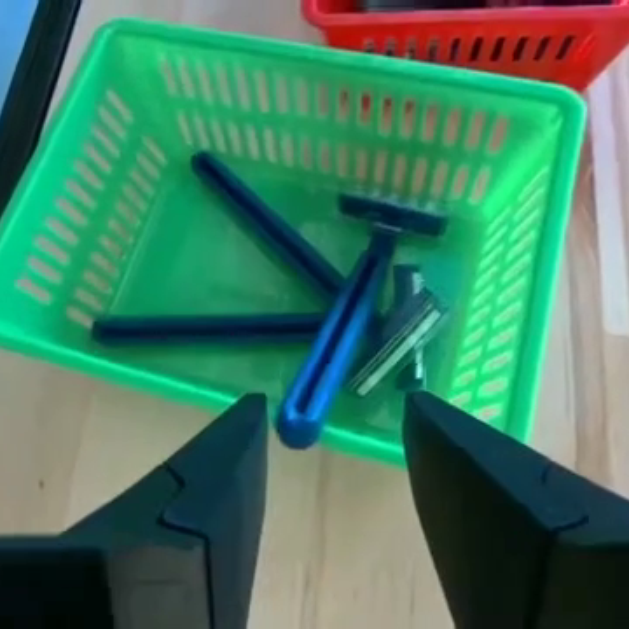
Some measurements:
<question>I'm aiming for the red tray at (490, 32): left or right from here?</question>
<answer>right</answer>
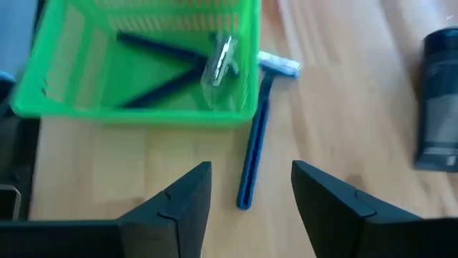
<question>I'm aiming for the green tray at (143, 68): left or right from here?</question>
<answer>left</answer>
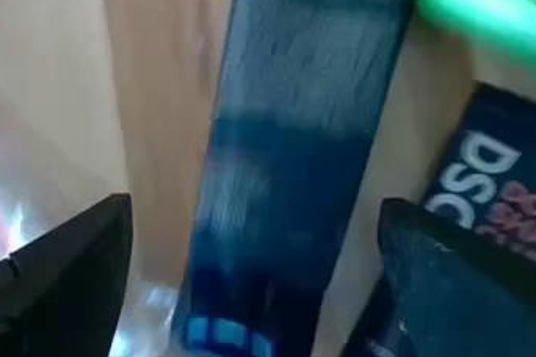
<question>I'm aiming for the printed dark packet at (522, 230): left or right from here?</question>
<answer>right</answer>
